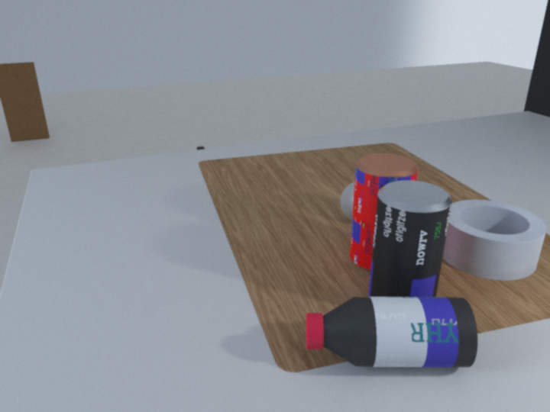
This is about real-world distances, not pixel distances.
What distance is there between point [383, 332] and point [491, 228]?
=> about 29.5 centimeters
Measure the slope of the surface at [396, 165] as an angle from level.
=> about 0 deg
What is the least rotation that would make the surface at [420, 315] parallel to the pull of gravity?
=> about 66 deg
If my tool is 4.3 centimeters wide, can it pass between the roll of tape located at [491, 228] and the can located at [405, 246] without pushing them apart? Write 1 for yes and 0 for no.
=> 1
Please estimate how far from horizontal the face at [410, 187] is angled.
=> about 0 deg
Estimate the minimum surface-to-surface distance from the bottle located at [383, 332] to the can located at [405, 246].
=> about 2.0 centimeters
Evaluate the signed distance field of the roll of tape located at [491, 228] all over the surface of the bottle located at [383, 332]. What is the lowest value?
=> about 11.7 centimeters
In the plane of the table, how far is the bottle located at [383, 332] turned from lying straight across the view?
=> about 1 deg
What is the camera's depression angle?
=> about 25 deg
